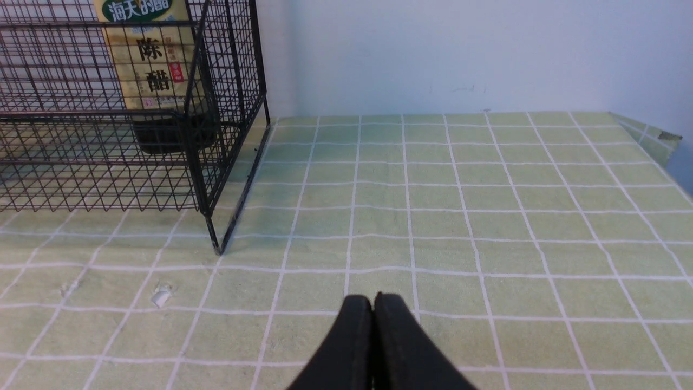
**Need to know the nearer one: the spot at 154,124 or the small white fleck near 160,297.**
Of the small white fleck near 160,297 and the spot at 154,124, the one nearer the lens is the small white fleck near 160,297.

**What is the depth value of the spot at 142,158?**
From where the picture was taken, the spot at 142,158 is about 50.2 centimeters away.

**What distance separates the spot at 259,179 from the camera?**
The z-distance from the camera to the spot at 259,179 is 47.5 centimeters.

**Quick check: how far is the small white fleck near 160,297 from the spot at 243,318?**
Taking depth into account, the small white fleck near 160,297 and the spot at 243,318 are 6.5 centimeters apart.

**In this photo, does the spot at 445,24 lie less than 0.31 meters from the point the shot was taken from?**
No

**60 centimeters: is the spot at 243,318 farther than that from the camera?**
No

